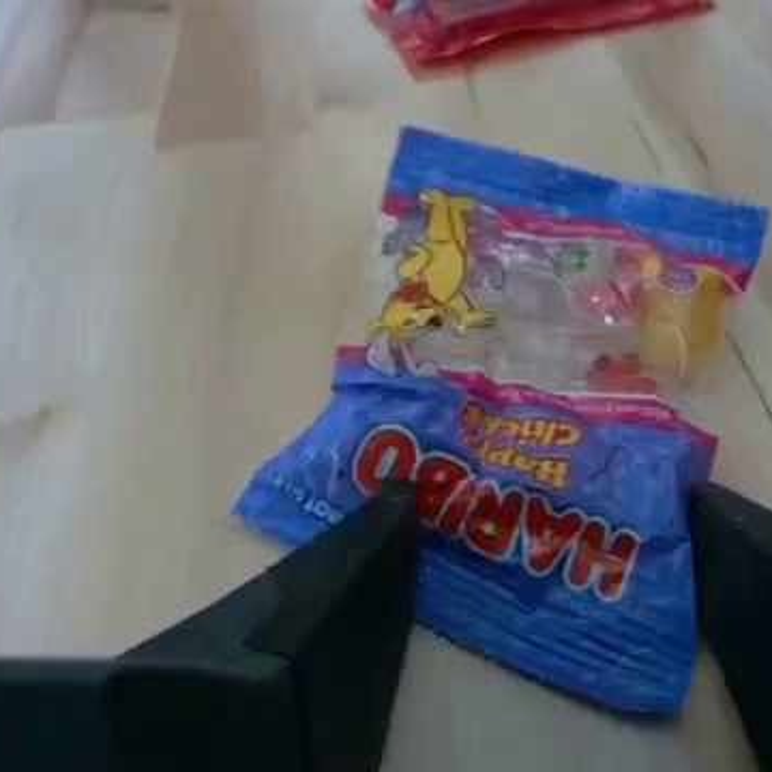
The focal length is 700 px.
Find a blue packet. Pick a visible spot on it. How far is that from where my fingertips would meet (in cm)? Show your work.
Where the fingertips would meet: pixel (555, 514), depth ~ 11.0 cm
Blue packet: pixel (507, 384), depth ~ 11.6 cm
Forward = object depth - fingertip depth = 11.6 - 11.0 = 0.6 cm
Right of the fingertips ~ -0.7 cm
Down from the fingertips ~ -2.0 cm
Distance = sqrt(forward**2 + right**2 + down**2) = sqrt(0.6**2 + (-0.7)**2 + (-2.0)**2) = 2.2 cm
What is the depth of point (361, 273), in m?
0.149
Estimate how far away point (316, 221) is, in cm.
16.1
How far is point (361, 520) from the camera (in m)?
0.091
